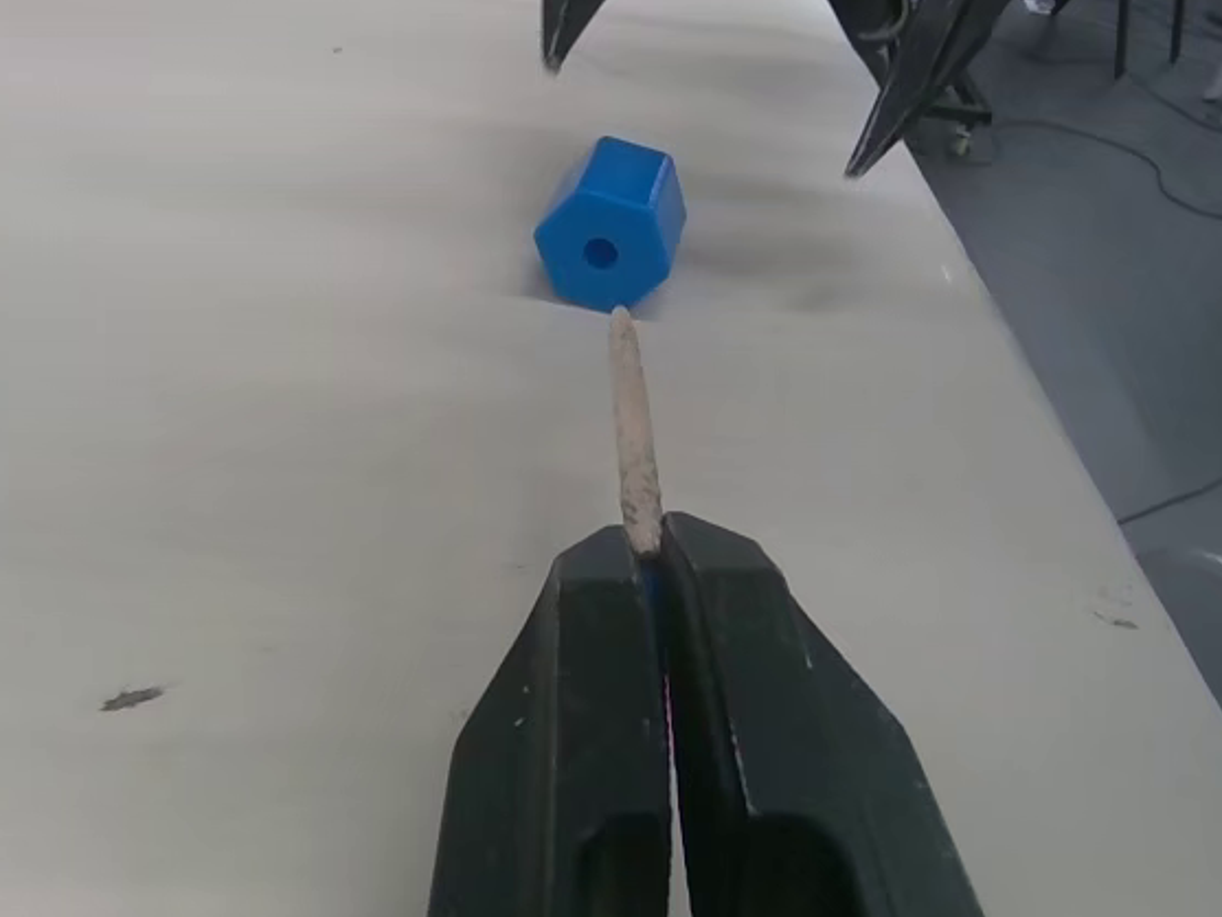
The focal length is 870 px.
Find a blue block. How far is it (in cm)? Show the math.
Location: (611, 229)
Edges: (584, 306), (638, 145)
Span in pixels = √((638 - 584)² + (306 - 145)²) = 170 px
Physical span ≈ 4.0 cm
Distance = focal length · physical span / span in pixels = 870 · 4.0 / 170 = 20.5 cm
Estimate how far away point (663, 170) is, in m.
0.20
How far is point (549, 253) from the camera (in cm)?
19.4
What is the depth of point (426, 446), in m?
0.16
